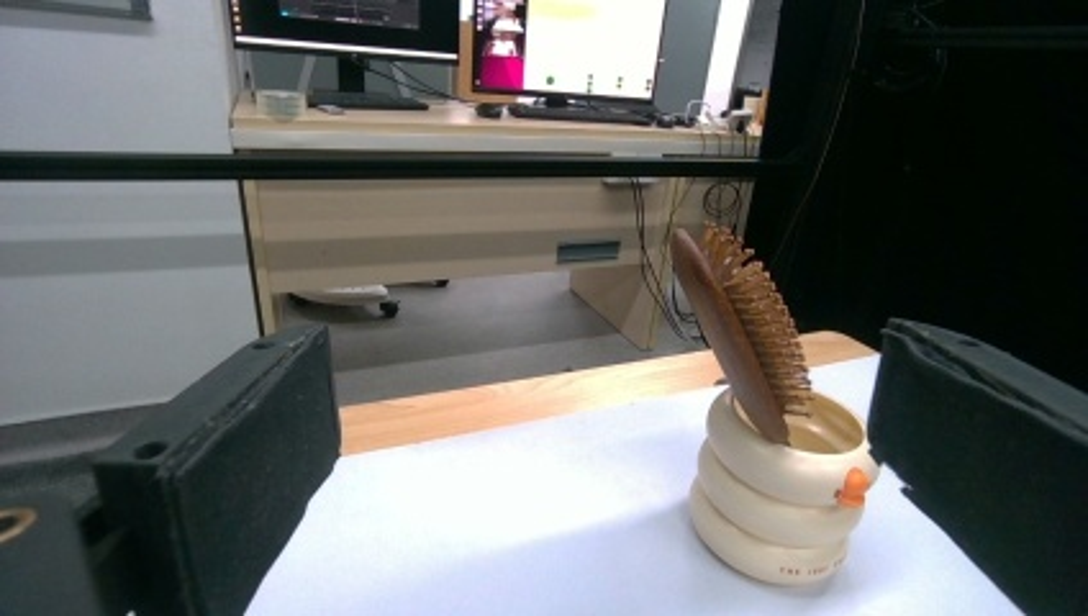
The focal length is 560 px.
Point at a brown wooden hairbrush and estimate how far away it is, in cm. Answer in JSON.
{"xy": [745, 322], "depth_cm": 28.3}
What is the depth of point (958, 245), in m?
1.329
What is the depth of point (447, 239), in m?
1.503
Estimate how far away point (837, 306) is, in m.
1.637
